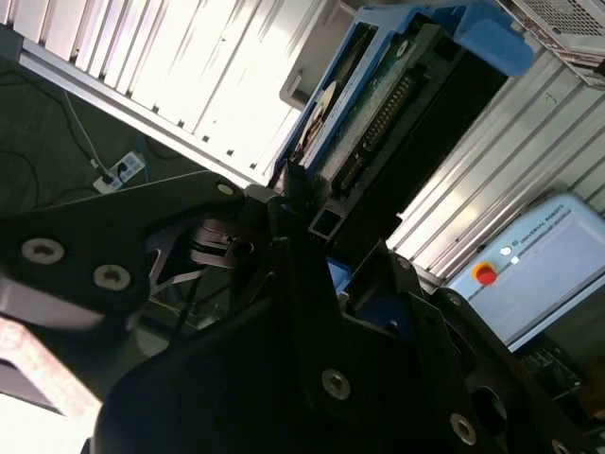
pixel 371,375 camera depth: 8.0cm.
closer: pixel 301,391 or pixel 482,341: Pixel 301,391.
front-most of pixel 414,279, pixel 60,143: Pixel 414,279.
